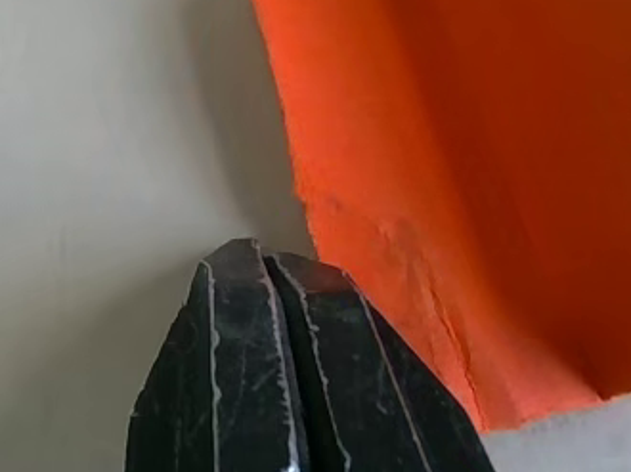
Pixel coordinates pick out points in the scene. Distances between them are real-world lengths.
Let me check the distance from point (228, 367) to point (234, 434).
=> Around 7 millimeters, point to point.
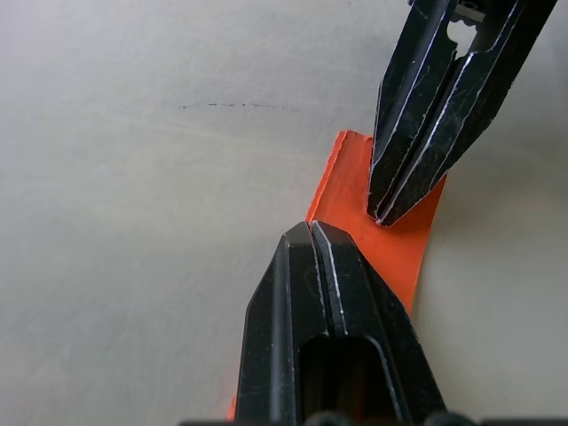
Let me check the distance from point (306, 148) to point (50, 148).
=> Around 91 millimeters, point to point.
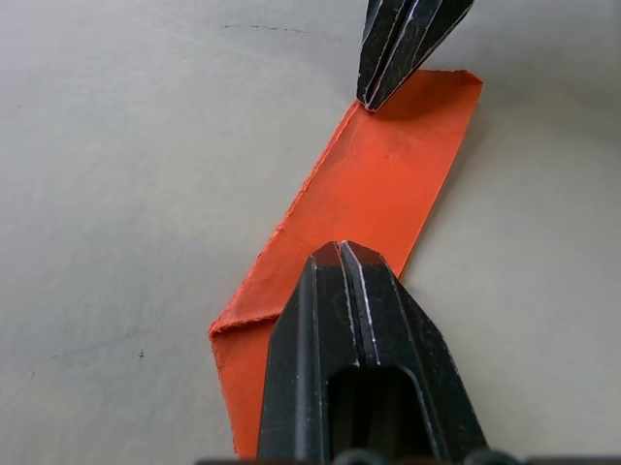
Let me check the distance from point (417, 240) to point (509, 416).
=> Around 49 millimeters, point to point.
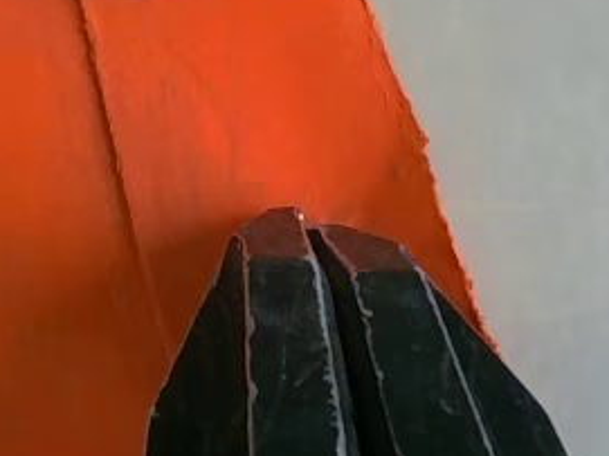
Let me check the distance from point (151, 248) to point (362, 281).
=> Around 34 millimeters, point to point.
